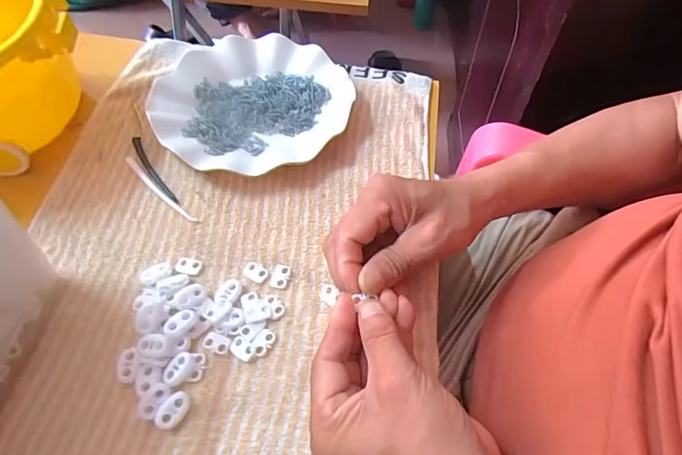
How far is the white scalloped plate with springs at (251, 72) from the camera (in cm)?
42.0
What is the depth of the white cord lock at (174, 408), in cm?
27.1
